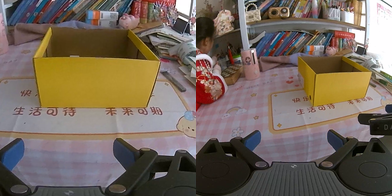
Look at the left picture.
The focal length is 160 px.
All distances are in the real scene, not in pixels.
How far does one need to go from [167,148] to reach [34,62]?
11.63 inches

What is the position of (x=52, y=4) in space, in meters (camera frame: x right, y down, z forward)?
(-0.203, -0.457, 0.701)

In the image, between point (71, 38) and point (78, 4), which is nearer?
point (71, 38)

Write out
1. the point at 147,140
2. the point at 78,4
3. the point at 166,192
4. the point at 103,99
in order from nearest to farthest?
the point at 166,192 < the point at 147,140 < the point at 103,99 < the point at 78,4

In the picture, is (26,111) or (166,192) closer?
(166,192)

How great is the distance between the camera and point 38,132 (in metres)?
0.293

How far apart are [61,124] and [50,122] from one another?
2.3 centimetres

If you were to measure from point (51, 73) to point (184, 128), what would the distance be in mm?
308

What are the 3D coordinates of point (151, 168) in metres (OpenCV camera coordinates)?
(0.029, 0.036, 0.079)

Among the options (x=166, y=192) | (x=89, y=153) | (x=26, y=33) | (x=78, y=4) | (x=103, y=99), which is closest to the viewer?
(x=166, y=192)

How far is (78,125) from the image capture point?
0.320 metres

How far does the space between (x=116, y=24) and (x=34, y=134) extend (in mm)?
658

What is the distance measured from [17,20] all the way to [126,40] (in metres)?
0.594

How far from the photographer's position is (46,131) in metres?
0.297

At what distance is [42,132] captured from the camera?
0.964ft

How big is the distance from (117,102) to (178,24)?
1.981 feet

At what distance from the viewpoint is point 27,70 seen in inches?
18.22

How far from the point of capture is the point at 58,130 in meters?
0.302

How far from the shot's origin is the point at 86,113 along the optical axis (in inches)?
13.62

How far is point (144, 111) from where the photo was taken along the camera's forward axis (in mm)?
367

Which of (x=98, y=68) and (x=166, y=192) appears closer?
(x=166, y=192)

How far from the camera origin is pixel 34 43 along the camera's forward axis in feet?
2.087

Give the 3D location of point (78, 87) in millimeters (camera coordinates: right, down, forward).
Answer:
(-37, -20, 321)
